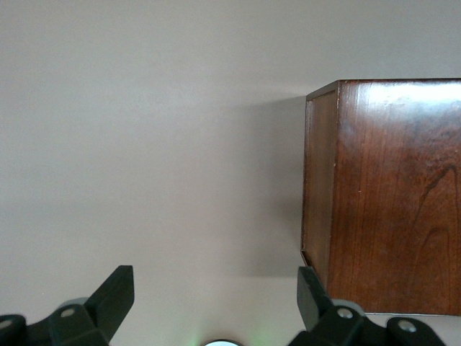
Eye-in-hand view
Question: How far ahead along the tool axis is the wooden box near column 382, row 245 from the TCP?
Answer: 9.1 in more.

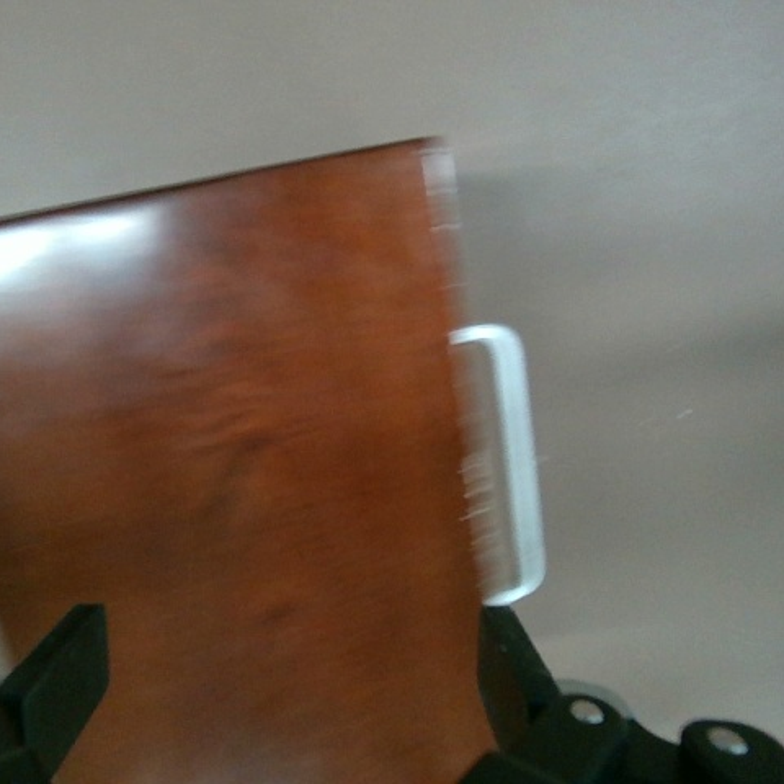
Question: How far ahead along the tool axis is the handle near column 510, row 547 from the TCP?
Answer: 14.5 in more.

